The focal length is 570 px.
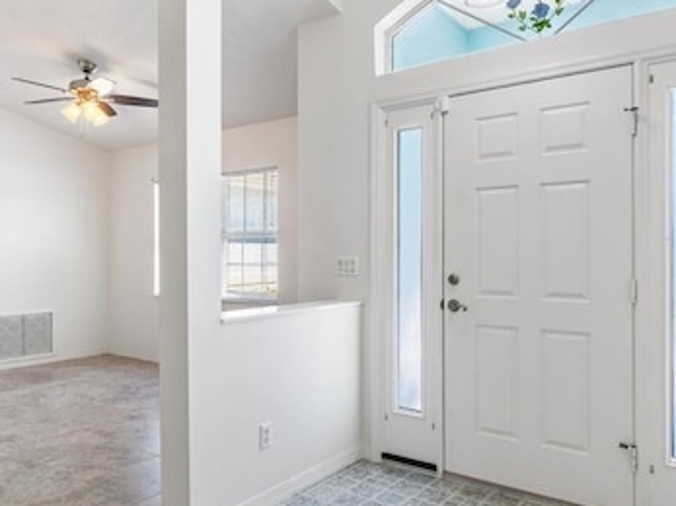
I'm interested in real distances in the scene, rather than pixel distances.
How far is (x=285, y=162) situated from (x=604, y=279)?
11.7 ft

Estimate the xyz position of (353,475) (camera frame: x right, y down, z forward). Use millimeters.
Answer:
(86, 1271, 3209)

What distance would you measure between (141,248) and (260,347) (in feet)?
15.3

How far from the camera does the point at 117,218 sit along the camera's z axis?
286 inches

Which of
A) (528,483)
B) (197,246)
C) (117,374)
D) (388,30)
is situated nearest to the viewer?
(197,246)

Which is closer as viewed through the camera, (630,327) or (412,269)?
(630,327)

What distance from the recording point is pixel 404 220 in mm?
3398

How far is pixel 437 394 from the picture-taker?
324 cm

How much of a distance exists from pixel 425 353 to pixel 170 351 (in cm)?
149

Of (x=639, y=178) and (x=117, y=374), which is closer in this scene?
(x=639, y=178)

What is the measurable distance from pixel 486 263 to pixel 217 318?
1.46 meters

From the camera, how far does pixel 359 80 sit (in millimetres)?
3481

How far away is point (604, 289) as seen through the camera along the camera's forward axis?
273 centimetres

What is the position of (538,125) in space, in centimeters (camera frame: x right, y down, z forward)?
(102, -65, 291)

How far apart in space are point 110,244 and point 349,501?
5.56 metres

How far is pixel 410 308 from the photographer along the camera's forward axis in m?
3.38

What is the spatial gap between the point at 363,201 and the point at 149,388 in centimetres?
328

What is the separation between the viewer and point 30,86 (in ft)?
18.6

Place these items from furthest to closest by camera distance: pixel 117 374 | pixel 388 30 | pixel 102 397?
pixel 117 374 → pixel 102 397 → pixel 388 30

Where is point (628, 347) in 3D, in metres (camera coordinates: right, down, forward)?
(1.36, 0.44, 2.67)

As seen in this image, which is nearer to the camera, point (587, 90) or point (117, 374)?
point (587, 90)

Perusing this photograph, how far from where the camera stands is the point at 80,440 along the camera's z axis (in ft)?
12.8

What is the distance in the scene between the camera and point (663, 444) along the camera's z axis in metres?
2.58
